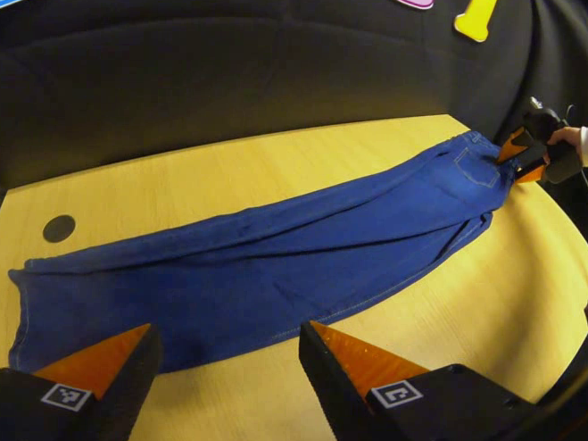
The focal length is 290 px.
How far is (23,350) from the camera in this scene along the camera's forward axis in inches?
6.48

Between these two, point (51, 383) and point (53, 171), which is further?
point (53, 171)

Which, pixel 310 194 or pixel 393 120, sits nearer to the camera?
pixel 310 194

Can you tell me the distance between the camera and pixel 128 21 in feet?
0.593

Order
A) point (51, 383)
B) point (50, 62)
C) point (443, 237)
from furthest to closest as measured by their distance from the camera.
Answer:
point (443, 237), point (50, 62), point (51, 383)

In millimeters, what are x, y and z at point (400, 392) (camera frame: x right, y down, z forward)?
(40, 65, 76)

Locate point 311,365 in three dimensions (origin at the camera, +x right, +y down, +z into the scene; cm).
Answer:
(1.3, 7.9, 12.3)

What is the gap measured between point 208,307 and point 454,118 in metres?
0.817

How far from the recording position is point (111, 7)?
6.11 inches

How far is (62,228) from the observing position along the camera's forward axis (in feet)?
0.975

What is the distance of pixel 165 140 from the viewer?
0.383m

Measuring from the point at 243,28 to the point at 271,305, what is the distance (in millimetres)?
348

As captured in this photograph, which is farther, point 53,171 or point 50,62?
point 53,171

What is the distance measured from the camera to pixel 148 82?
0.266 m

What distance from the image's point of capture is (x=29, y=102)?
0.193m

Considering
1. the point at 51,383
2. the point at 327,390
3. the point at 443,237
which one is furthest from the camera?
the point at 443,237

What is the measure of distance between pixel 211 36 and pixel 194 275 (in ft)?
1.001

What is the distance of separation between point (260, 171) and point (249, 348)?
286mm

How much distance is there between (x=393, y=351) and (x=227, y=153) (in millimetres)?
398

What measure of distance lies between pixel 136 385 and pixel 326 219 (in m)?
0.307

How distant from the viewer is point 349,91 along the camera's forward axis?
1.440 feet

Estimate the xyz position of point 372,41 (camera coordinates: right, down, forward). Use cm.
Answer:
(13.9, -29.8, 34.5)

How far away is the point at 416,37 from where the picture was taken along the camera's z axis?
0.366m
